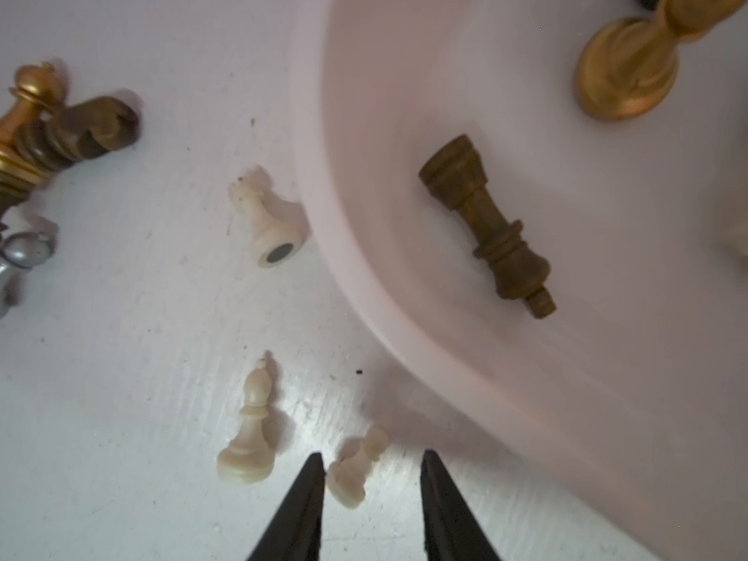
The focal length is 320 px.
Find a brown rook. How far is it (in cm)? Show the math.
Pixel: (483, 222)
Edge pixels: (439, 150), (547, 316)
Size in the image = sqrt((547 - 439)^2 + (316 - 150)^2) = 198 px
True size ≈ 5.6 cm
Depth = focal length * true size / size in the image = 320 * 5.6 / 198 = 9.1 cm
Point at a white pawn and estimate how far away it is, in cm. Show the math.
Pixel: (353, 471)
Edge pixels: (338, 501), (373, 426)
Size in the image = sqrt((373 - 338)^2 + (501 - 426)^2) = 83 px
True size ≈ 3.0 cm
Depth = focal length * true size / size in the image = 320 * 3.0 / 83 = 11.6 cm
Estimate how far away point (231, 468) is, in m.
0.116
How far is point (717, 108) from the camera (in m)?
0.097
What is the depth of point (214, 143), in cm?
12.2
